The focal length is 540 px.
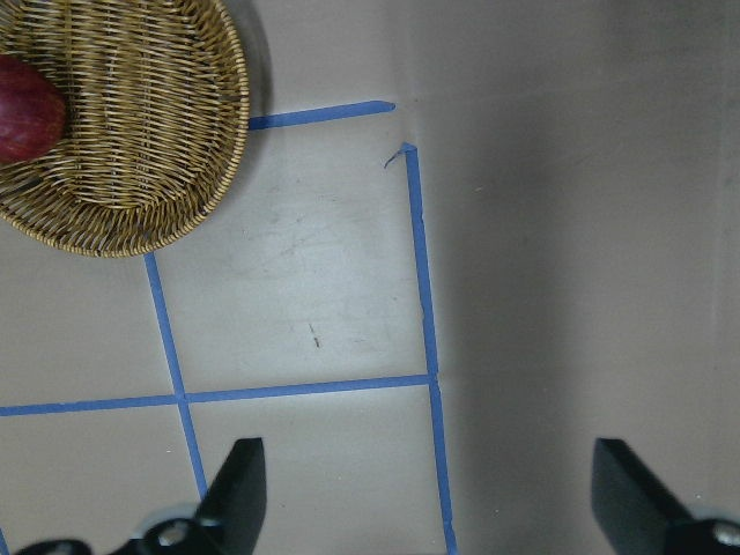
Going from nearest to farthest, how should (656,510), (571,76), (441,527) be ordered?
(656,510)
(571,76)
(441,527)

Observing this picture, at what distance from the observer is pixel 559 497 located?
0.50 metres

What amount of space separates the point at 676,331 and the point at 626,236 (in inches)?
3.74

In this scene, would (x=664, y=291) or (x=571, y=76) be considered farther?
(x=664, y=291)

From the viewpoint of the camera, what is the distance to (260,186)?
444 millimetres

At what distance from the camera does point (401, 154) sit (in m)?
0.43

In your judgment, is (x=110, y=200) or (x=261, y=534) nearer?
(x=110, y=200)

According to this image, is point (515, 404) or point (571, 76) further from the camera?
point (515, 404)

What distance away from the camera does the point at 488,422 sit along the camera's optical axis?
48.3 centimetres

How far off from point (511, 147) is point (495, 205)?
4.7 centimetres

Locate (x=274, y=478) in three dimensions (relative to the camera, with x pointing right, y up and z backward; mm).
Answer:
(-94, -190, -514)

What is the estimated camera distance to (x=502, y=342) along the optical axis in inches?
18.25

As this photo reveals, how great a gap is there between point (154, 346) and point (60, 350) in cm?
9.1

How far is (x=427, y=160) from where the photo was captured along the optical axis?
42.9cm

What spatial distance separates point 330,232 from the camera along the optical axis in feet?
1.48

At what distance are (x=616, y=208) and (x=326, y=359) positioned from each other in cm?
27.3

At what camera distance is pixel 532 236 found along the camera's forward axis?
439 millimetres

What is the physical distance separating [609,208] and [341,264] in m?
0.22

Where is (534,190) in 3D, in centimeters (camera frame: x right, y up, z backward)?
(12.9, 7.2, -42.9)

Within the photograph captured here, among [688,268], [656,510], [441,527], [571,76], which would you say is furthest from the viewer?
[441,527]

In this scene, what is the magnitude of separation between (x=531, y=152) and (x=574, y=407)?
8.90 inches

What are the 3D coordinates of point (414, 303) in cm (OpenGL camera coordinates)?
(3.5, -2.0, -46.0)

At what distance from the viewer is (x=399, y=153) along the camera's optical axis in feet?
1.41
